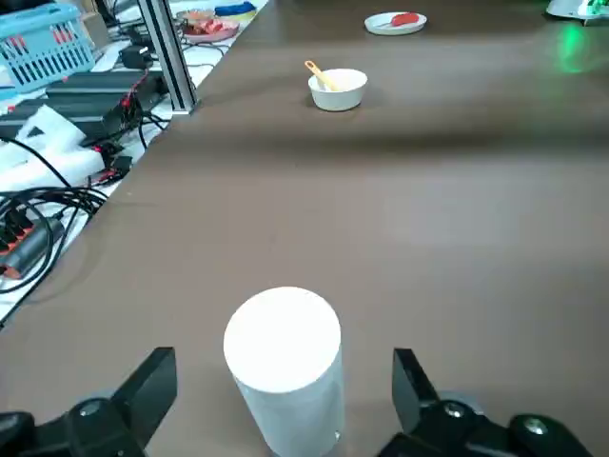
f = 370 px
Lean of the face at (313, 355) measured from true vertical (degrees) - 86°
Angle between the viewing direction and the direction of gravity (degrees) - 47°
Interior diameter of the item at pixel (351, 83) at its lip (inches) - 4.1 inches
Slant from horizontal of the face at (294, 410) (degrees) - 90°
